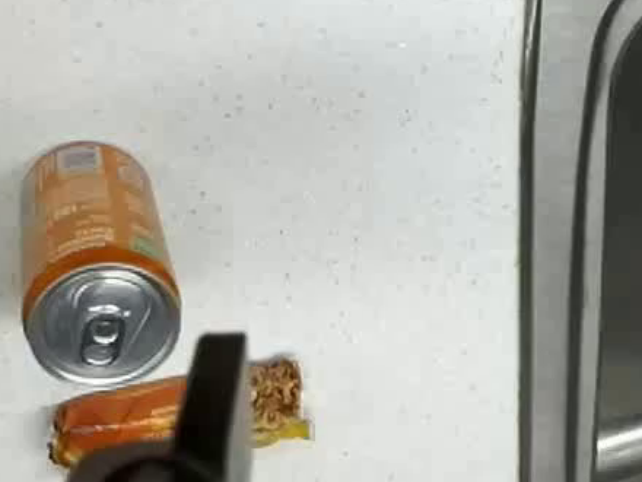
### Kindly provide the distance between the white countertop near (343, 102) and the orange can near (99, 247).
14.9 centimeters.

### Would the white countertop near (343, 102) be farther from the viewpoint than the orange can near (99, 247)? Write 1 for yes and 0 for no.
1

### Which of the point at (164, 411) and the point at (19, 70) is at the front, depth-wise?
The point at (19, 70).

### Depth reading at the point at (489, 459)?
61.2 centimeters.

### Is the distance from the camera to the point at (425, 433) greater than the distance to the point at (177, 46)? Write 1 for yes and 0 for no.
1

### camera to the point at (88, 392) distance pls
51.7 centimeters.

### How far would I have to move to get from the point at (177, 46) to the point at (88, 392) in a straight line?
17.8 centimeters.

